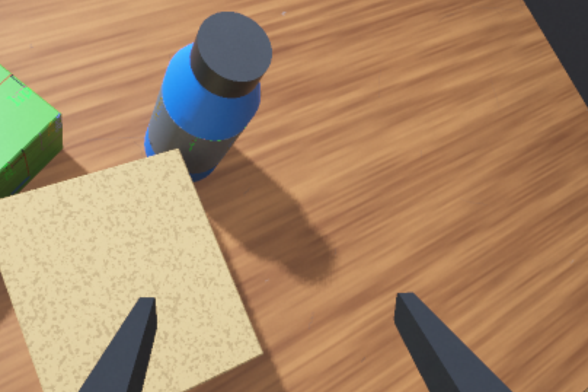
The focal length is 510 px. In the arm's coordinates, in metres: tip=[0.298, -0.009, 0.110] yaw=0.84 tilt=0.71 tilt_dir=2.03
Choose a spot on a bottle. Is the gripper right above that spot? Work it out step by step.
Bottle: at (210, 92)
Where the gripper would land if lowered straight down: (201, 327)
Offset right in the picture ≈ -0.007 m
Offset up in the picture ≈ 0.089 m
Picture right, in the arm's axes = (cos(yaw), sin(yaw)) = (cos(0.84), sin(0.84)) = (0.667, 0.745)
Picture up, in the arm's axes = (-sin(yaw), cos(yaw)) = (-0.745, 0.667)
Move = offset right * picture right + offset up * picture up = -0.007 * (0.667, 0.745) + 0.089 * (-0.745, 0.667) = (-0.071, 0.054) m
Target = tip + move = (0.298, -0.009) + (-0.071, 0.054) = (0.227, 0.045) m
Distance to move = sqrt((-0.071)^2 + 0.054^2) = 0.089 m
Lined up (within 0.02 m)? 0.089 >= 0.02, so no
